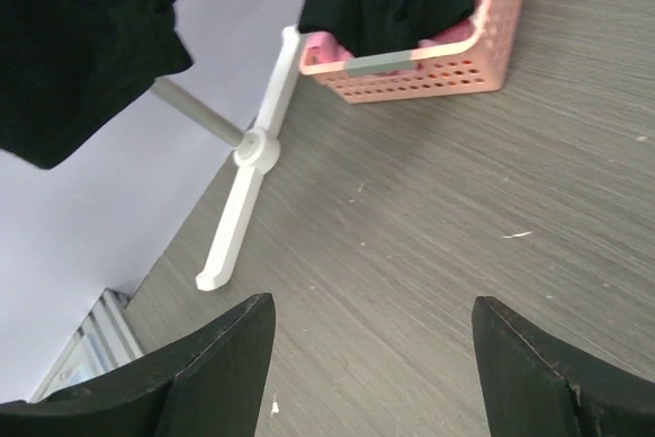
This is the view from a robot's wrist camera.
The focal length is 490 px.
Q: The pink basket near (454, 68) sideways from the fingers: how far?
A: Right by 0.073 m
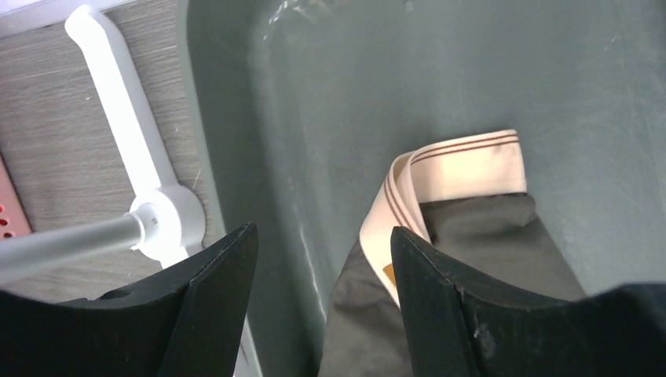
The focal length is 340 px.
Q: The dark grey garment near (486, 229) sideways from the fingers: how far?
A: Right by 0.092 m
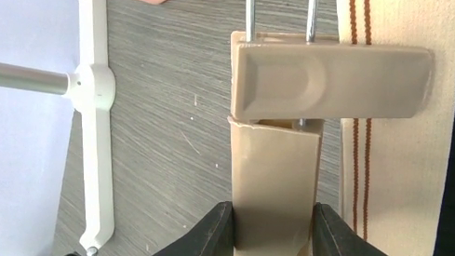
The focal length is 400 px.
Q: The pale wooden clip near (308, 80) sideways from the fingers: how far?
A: Right by 0.011 m
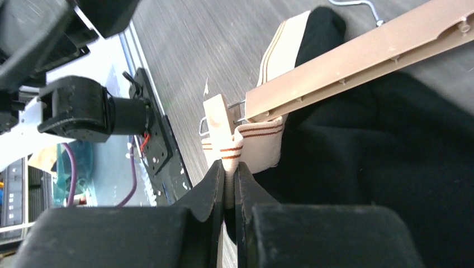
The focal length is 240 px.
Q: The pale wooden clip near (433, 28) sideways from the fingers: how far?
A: Right by 0.099 m
